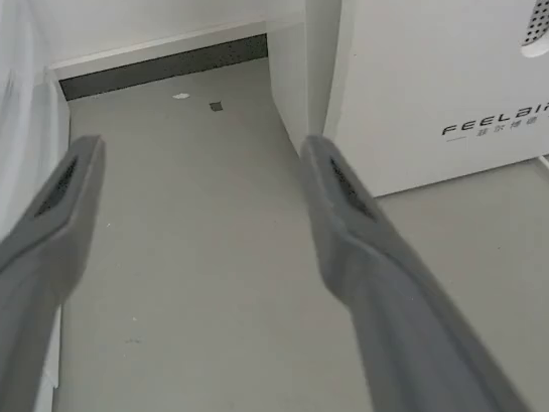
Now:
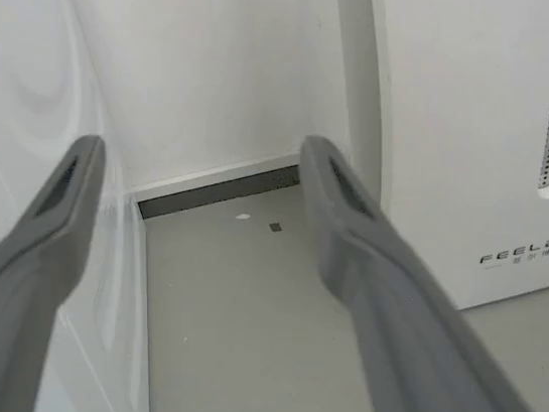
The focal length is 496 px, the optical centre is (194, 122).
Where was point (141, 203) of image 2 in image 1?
[63, 82]
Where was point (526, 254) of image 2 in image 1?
[494, 125]
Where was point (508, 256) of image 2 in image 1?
[474, 127]
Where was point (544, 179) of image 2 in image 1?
[528, 35]
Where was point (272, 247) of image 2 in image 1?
[211, 128]
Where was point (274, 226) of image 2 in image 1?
[214, 105]
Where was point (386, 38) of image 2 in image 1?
out of view
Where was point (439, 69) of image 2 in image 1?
out of view
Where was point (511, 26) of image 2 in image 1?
out of view
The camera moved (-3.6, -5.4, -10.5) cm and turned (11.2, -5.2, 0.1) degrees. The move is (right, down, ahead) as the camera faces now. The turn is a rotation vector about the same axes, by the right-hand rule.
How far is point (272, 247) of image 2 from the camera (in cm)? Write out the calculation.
Match in image 1: (211, 128)
Lens distortion: small
Without the rotation = (211, 128) rotated by (-11.2, 5.2, -0.1) degrees = (257, 227)
Parallax in y = 227 - 247 = -20 px
Pixels from centre = 227 - 122 = 105 px
Depth = (focal length * move down - pixels from centre * move ahead) / parallax = (496 * (-5.4) - 105 * (-10.5)) / (-20) = (-2678.4 - (-1102.5)) / (-20) = -1575.9 / (-20) = 78.8 cm
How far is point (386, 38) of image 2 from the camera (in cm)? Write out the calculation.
Match in image 1: out of view, so can't triangulate
Depth ≈ 41.4 cm
